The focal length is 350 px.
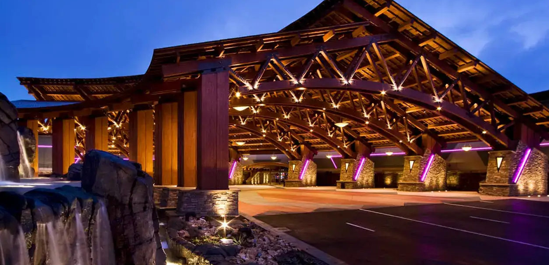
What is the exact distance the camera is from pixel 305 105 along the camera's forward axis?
21.8 meters

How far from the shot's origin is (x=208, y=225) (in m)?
10.4

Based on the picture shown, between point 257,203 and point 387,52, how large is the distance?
1127 cm

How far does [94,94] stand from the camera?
2483 centimetres

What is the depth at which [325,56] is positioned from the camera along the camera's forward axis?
15886 millimetres

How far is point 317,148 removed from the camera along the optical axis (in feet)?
126

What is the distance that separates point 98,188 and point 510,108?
25282 mm

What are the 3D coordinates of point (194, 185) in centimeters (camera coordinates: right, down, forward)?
(-338, 222, 1430)

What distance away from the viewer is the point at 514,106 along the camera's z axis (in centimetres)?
2294

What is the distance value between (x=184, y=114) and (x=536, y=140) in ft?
76.1

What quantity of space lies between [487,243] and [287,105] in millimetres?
13902

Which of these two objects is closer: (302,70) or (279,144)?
(302,70)

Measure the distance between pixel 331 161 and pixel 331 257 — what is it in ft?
106

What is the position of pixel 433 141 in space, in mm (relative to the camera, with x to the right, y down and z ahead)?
(12659, 772, 28348)

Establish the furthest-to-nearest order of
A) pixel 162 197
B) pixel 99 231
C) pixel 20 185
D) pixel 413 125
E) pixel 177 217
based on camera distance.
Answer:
1. pixel 413 125
2. pixel 162 197
3. pixel 177 217
4. pixel 20 185
5. pixel 99 231

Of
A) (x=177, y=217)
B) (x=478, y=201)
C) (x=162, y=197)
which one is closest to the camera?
(x=177, y=217)

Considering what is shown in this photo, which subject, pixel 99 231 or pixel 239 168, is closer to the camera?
pixel 99 231

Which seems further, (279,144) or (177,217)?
(279,144)

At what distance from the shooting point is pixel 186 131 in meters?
14.3

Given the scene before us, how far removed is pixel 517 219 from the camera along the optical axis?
12920 mm

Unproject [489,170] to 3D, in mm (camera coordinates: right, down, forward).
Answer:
(14859, 2646, 24810)

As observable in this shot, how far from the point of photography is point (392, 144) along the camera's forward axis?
107 feet

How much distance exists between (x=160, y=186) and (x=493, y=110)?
2035 centimetres
